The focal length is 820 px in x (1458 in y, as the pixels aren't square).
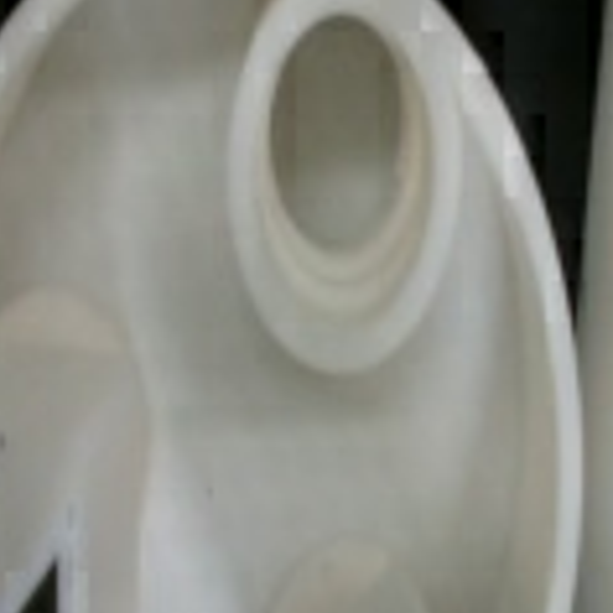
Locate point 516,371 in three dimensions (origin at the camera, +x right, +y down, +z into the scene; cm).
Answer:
(3.6, 0.6, 13.9)

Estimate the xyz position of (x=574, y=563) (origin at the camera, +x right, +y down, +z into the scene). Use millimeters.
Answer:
(44, 24, 135)

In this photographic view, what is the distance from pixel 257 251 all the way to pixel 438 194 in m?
0.029

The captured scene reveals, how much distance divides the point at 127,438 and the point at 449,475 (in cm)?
5.5

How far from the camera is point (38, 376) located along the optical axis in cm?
11.8

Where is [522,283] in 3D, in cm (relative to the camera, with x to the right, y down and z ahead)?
(3.5, -0.2, 13.3)

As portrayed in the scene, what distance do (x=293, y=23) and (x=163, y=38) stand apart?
0.078 ft

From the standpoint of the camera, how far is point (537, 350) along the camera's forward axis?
132mm

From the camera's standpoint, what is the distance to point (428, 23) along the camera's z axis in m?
0.115

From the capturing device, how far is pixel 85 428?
0.365ft

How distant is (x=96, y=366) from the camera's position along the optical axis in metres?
0.126

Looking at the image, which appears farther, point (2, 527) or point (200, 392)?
point (200, 392)

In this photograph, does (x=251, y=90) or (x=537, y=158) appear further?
(x=537, y=158)

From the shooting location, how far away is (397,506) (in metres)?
0.145

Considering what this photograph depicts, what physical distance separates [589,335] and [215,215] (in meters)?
0.067

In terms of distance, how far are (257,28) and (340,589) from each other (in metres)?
0.056

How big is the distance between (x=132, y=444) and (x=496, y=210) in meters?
0.063

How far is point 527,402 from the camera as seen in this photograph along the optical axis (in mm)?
139

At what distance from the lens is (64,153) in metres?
0.135

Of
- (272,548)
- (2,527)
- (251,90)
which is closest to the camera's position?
(2,527)

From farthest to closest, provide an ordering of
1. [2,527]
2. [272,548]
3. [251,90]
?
[272,548], [251,90], [2,527]

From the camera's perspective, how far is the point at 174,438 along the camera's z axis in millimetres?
143

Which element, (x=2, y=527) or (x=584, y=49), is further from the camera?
(x=584, y=49)
